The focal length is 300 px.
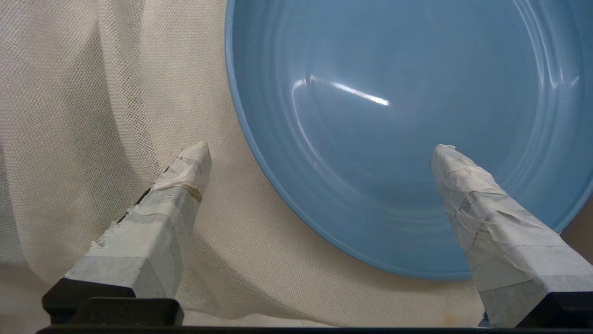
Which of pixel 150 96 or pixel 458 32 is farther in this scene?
pixel 458 32

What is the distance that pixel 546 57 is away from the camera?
0.531 feet

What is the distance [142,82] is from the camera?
0.12 m

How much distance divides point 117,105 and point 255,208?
69 mm

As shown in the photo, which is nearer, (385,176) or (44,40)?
(44,40)

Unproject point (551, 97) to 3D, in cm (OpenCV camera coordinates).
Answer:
(13.7, -4.0, 16.1)

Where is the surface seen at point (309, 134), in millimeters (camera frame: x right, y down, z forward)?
(6, -17, 141)

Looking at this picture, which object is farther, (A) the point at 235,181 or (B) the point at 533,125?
(B) the point at 533,125

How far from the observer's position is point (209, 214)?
0.13 m

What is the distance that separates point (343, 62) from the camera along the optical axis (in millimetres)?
146

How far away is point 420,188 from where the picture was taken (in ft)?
0.50

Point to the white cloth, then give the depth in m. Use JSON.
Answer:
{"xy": [116, 116], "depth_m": 0.118}

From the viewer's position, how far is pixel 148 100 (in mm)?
121

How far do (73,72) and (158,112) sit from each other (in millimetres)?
34

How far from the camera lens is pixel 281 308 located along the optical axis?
0.447ft

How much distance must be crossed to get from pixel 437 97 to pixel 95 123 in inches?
6.30

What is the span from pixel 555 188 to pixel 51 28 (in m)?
0.23

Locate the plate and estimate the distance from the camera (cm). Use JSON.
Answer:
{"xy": [394, 116], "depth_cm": 15.1}

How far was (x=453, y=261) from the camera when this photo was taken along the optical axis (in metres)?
0.14
